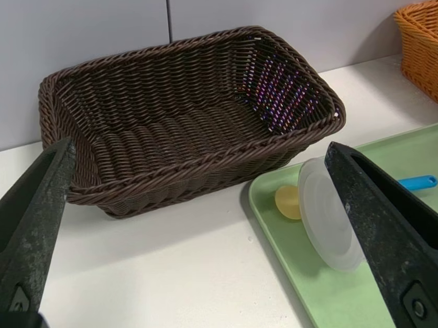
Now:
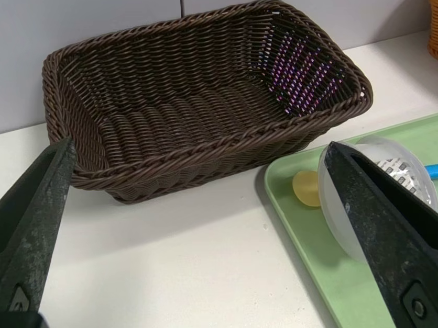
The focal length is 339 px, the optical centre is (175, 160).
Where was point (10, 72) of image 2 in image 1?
[8, 93]
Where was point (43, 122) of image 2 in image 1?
[39, 141]
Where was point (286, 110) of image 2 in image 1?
[270, 129]
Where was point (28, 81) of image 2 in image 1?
[24, 102]
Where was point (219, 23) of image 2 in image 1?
[205, 48]
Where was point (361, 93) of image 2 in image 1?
[335, 114]
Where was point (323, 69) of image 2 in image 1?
[301, 91]
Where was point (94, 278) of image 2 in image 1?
[86, 290]
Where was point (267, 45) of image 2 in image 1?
[251, 68]
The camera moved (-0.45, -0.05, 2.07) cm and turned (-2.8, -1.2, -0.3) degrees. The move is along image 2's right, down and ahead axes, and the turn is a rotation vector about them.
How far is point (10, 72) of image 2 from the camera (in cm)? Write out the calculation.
Match in image 1: (8, 93)
Lens distortion: small
With the camera's turn undone = (8, 93) rotated by (2.8, 1.2, 0.3) degrees = (15, 76)
Parallax in x = 15 - 10 = 5 px, too small to triangulate
Estimated depth: about 39.3 cm
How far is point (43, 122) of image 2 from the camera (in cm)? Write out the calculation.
Match in image 1: (39, 141)
Lens distortion: small
With the camera's turn undone = (39, 141) rotated by (2.8, 1.2, 0.3) degrees = (47, 124)
Parallax in x = 47 - 43 = 4 px, too small to triangulate
Estimated depth: about 46.3 cm
